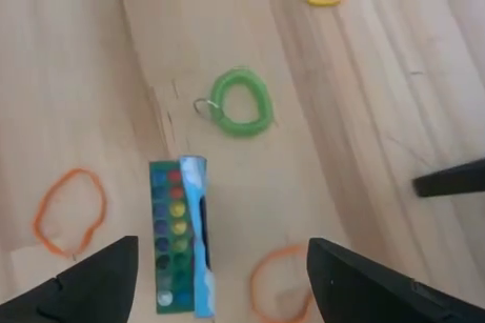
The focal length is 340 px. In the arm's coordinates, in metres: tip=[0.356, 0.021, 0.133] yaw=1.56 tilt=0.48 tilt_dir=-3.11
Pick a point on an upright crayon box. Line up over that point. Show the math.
Upright crayon box: at (178, 237)
Spot straight below the gripper: (215, 240)
Gap right in the image ≈ -0.020 m
Gap up in the image ≈ 0.003 m
Image right, in the arm's axes = (cos(yaw), sin(yaw)) = (cos(1.56), sin(1.56)) = (0.011, 1.000)
Image up, in the arm's axes = (-sin(yaw), cos(yaw)) = (-1.000, 0.011)
Move = gap right × image right + gap up × image up = -0.020 × (0.011, 1.000) + 0.003 × (-1.000, 0.011) = (-0.003, -0.020) m
New position = tip + move = (0.356, 0.021) + (-0.003, -0.020) = (0.353, 0.001) m
Length of the move = √((-0.003)² + (-0.020)²) = 0.02022 m
Lined up already (within 0.02 m)? 0.02022 ≥ 0.02, so no
